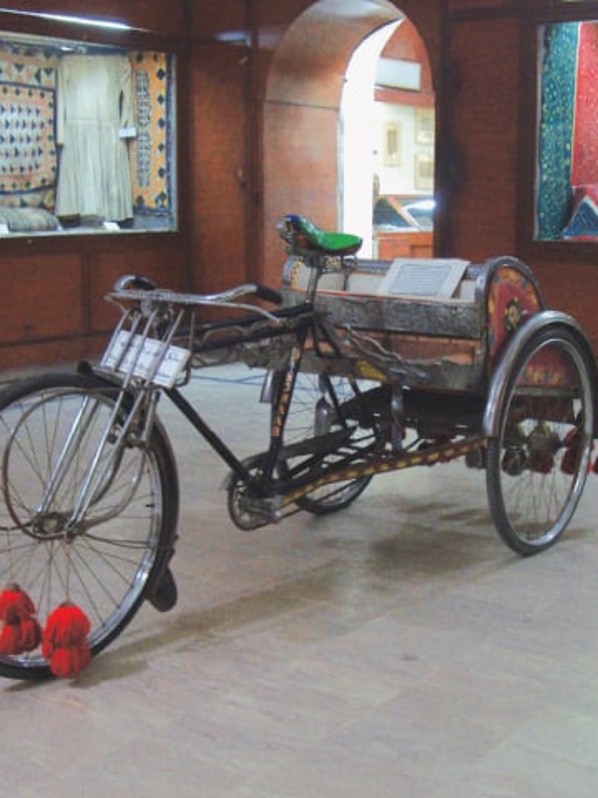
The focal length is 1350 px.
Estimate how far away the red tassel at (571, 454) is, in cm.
429.3
